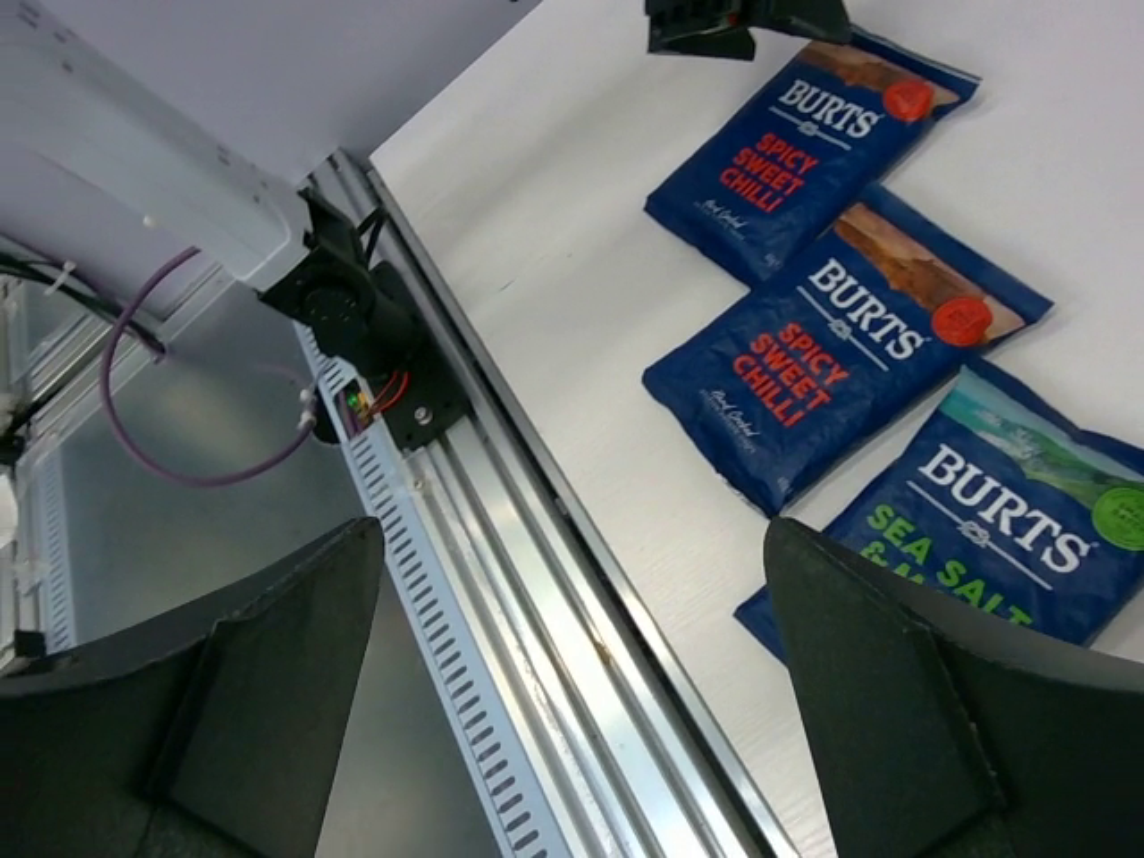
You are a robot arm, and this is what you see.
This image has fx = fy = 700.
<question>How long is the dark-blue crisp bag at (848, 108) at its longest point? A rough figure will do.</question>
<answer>0.18 meters</answer>
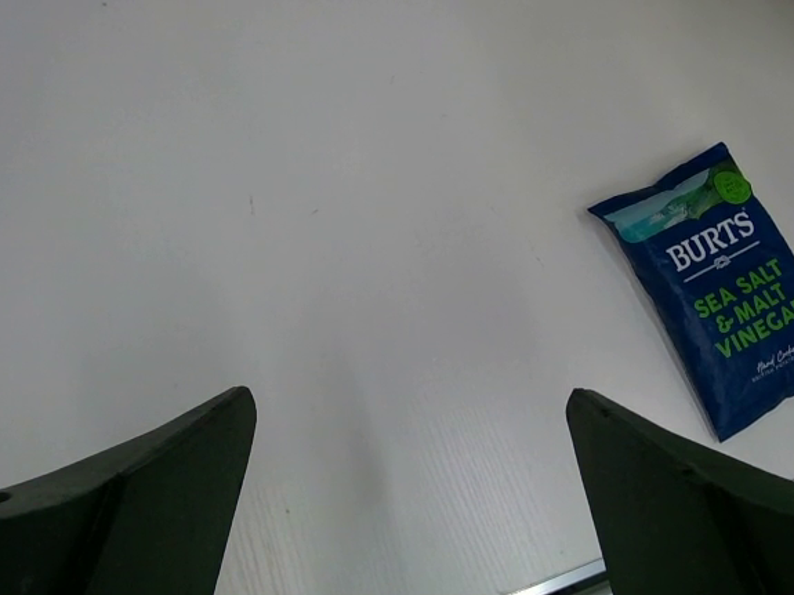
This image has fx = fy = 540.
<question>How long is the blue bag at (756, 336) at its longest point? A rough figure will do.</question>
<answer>0.19 meters</answer>
